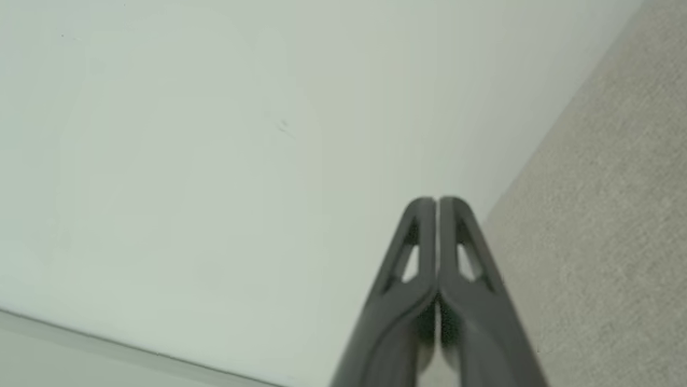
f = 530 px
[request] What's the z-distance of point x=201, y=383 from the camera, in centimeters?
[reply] 114.0 centimeters
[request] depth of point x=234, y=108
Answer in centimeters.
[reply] 74.7 centimeters
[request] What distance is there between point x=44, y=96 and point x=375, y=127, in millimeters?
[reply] 438 millimeters
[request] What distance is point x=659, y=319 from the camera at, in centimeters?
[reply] 22.1 centimeters
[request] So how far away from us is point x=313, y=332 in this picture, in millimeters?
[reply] 1025 millimeters
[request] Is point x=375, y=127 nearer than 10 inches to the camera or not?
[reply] nope
